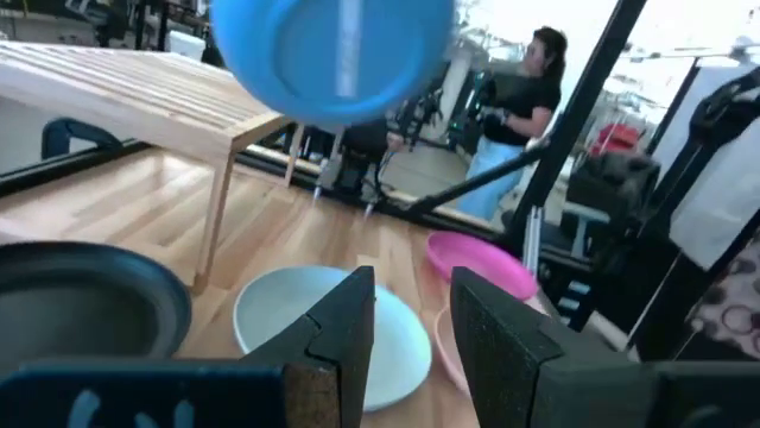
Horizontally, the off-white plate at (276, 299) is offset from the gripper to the left.
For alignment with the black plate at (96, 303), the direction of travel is left.
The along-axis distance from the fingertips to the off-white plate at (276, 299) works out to 0.256 metres.
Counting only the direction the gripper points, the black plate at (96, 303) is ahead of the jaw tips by 0.185 metres.
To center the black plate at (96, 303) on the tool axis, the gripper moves 0.257 metres left and 0.126 metres down.
